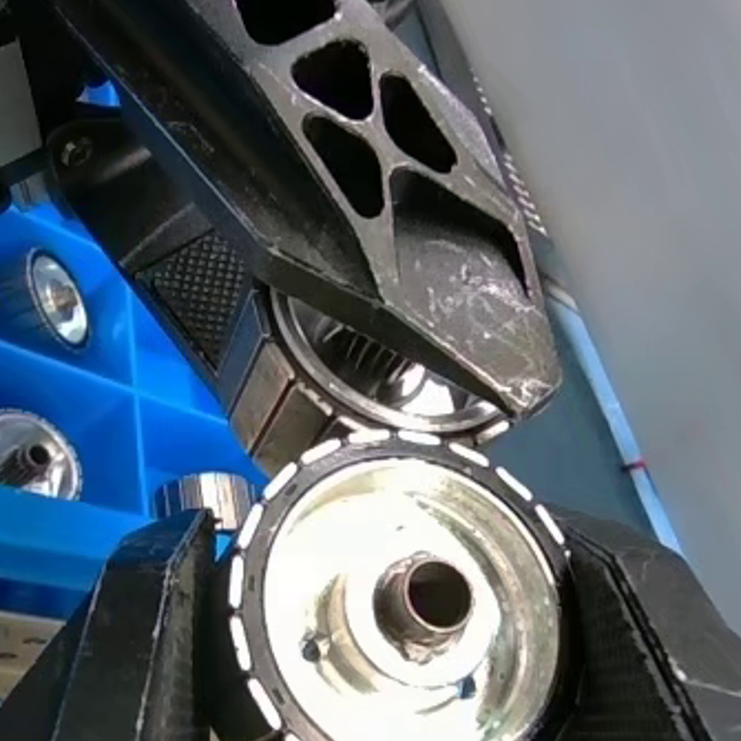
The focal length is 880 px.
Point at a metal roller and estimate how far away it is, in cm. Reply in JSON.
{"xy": [390, 649], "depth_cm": 7.8}
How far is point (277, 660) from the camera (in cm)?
7.7
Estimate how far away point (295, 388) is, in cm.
9.6
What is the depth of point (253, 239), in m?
0.076
